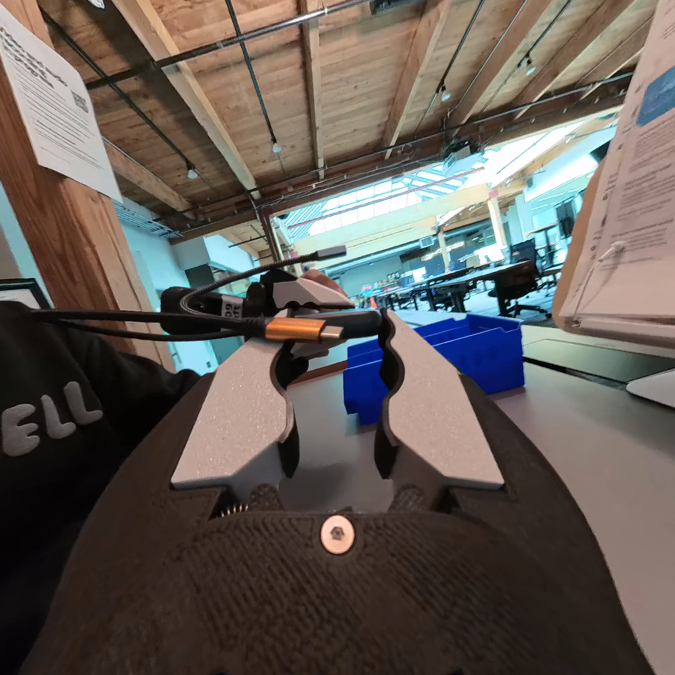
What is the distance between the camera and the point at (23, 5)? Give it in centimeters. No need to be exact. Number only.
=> 81
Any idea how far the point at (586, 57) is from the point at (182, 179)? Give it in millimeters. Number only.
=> 6426
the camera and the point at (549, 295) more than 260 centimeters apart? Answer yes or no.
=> yes
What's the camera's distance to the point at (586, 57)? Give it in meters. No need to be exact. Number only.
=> 4.29
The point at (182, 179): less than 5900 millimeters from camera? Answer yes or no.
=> yes
